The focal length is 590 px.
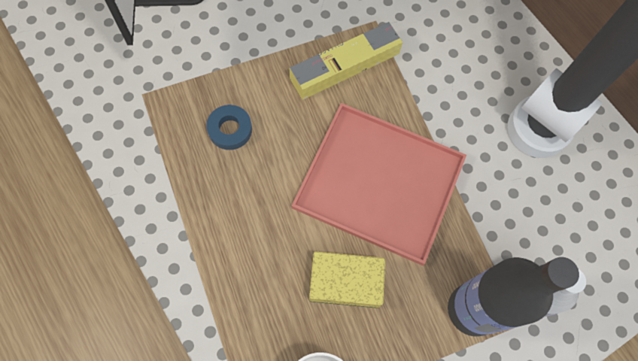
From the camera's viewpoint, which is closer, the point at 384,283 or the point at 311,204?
the point at 384,283

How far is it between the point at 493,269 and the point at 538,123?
30.8cm

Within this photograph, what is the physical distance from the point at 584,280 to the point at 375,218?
0.305m

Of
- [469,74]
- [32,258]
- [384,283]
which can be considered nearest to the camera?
[384,283]

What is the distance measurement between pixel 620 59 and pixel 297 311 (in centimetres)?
53.0

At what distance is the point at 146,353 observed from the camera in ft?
5.553

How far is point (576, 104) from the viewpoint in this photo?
0.800 metres

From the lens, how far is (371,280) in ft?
2.664

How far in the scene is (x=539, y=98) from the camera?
833mm

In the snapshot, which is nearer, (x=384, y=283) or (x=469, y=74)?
(x=384, y=283)

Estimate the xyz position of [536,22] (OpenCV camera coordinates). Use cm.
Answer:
(37.4, -27.3, 100.9)

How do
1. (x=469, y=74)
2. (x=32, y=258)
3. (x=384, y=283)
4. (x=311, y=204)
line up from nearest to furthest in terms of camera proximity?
1. (x=384, y=283)
2. (x=311, y=204)
3. (x=469, y=74)
4. (x=32, y=258)

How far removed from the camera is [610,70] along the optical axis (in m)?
0.722

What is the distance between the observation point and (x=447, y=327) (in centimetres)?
83.3

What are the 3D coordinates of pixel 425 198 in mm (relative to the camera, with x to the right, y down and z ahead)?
(162, 27, 892)

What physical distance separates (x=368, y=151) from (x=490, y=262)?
24.8 cm

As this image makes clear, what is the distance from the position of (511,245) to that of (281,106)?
0.415m

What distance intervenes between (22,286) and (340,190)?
1286 millimetres

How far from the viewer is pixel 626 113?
94.4 centimetres

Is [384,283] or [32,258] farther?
[32,258]

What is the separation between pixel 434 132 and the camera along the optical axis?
0.934 meters

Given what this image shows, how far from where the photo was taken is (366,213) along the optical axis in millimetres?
881

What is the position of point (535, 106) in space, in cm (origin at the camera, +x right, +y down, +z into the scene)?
(31.1, -10.7, 84.2)
